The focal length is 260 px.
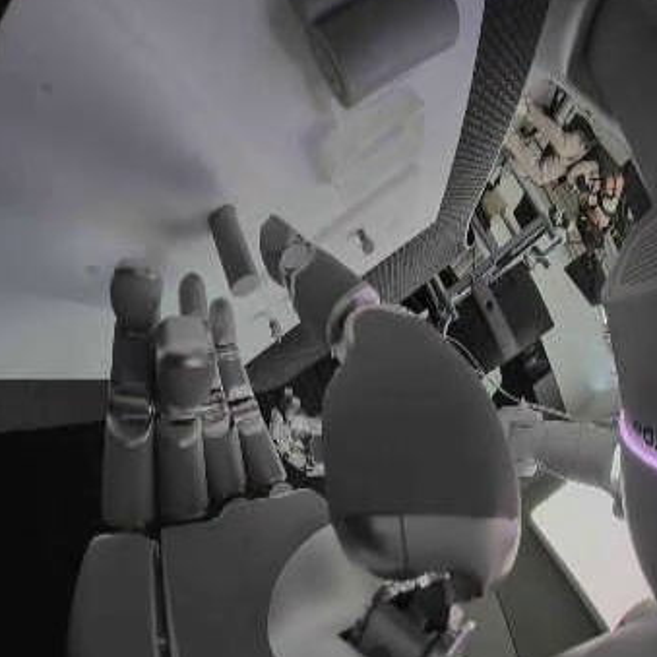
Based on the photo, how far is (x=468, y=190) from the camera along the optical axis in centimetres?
34.2

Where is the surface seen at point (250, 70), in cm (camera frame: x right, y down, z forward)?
(-3.0, -8.9, 8.8)

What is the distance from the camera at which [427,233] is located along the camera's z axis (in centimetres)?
39.3

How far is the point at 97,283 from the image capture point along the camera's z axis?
116 mm

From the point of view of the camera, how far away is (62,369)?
0.461 feet

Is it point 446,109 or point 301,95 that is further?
point 446,109

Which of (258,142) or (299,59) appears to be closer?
(299,59)

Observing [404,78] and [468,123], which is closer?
[404,78]

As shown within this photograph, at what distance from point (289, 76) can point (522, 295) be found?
4.606ft

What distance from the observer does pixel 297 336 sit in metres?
0.443

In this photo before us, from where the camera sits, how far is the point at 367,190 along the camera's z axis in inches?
8.12

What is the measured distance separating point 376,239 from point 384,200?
66mm

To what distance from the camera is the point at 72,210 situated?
77 mm

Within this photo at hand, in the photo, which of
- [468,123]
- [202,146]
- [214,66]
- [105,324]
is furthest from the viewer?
[468,123]

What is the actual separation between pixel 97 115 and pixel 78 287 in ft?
0.300

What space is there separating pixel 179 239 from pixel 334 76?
11.2 centimetres

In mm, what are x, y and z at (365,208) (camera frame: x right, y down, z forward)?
(33, -83, 218)

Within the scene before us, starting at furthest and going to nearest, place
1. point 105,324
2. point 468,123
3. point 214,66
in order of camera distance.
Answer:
point 468,123, point 105,324, point 214,66

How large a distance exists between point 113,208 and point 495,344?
1.411m

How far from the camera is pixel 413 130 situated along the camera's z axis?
169mm

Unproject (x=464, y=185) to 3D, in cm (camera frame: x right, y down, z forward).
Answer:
(19.0, -15.7, 31.7)

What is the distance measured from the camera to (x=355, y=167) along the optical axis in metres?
0.175

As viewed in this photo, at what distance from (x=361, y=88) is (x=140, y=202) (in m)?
0.111
